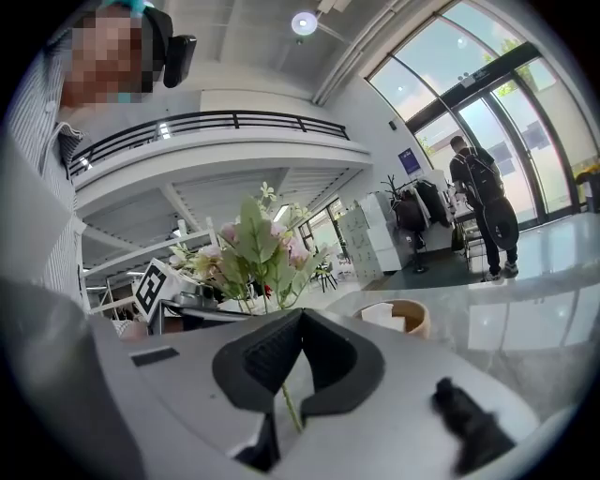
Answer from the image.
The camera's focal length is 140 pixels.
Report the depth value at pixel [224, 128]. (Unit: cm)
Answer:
~183 centimetres
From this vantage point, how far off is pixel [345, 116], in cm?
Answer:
~297 centimetres
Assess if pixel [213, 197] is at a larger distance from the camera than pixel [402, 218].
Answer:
yes
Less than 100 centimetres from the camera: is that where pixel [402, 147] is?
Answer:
no
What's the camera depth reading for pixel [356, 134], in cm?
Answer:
~293 centimetres
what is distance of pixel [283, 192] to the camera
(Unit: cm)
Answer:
~358 centimetres
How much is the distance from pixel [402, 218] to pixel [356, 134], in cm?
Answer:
~248 centimetres
